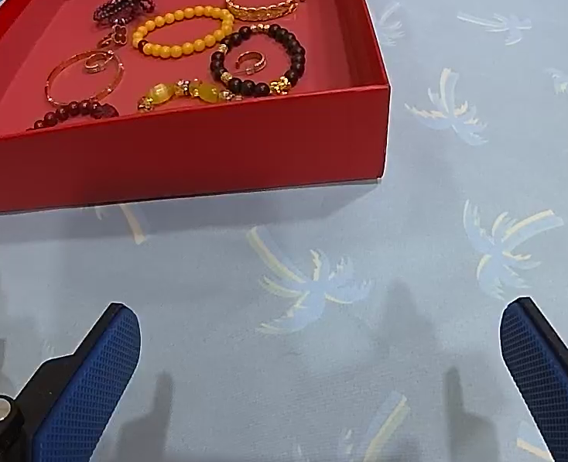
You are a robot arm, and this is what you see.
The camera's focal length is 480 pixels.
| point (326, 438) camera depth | 147 mm |
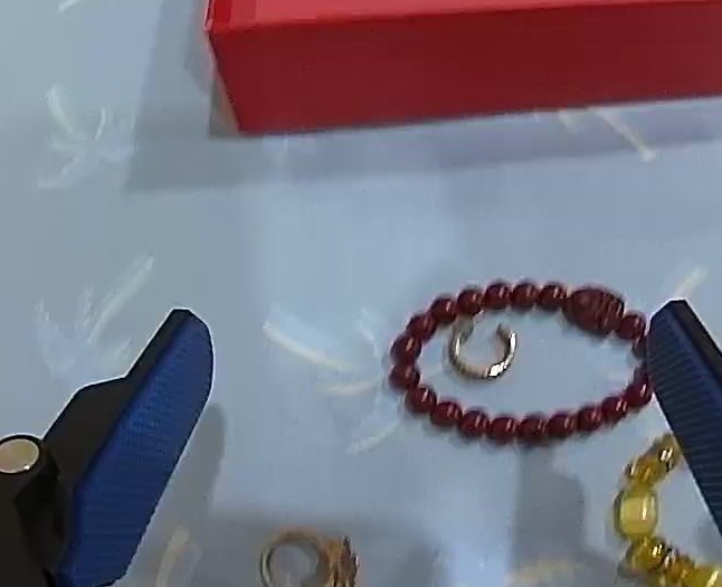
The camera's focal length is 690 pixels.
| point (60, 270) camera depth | 204 mm |
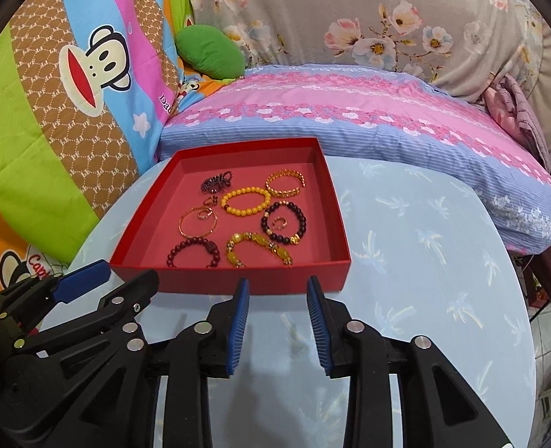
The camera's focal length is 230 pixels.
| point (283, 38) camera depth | 837 mm |
